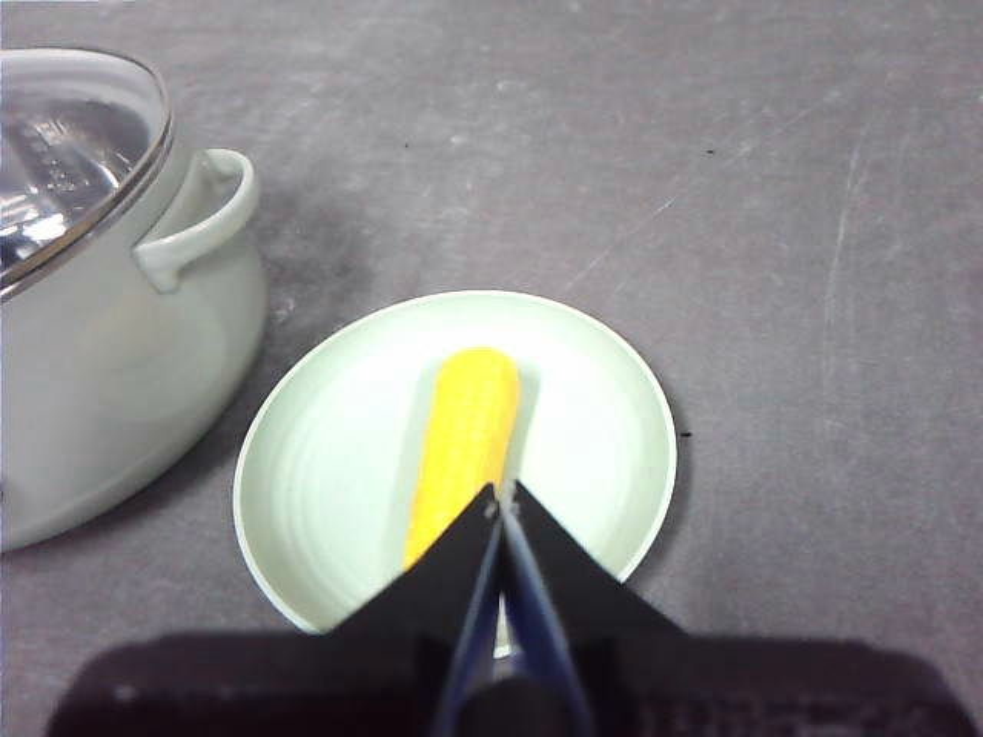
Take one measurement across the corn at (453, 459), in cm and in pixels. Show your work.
Real span ≈ 3.9 cm
Edge pixels: (421, 452), (504, 470)
Span in the image = √((504 - 421)² + (470 - 452)²) = 85 px
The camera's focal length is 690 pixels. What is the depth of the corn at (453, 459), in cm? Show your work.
Depth = focal length · real span / span in the image = 690 · 3.9 / 85 = 31.7 cm
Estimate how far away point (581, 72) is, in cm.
58.0
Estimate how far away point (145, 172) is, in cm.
28.3
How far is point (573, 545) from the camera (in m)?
0.103
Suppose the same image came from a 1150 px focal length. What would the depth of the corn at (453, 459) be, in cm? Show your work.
Depth = focal length · real span / span in the image = 1150 · 3.9 / 85 = 52.8 cm
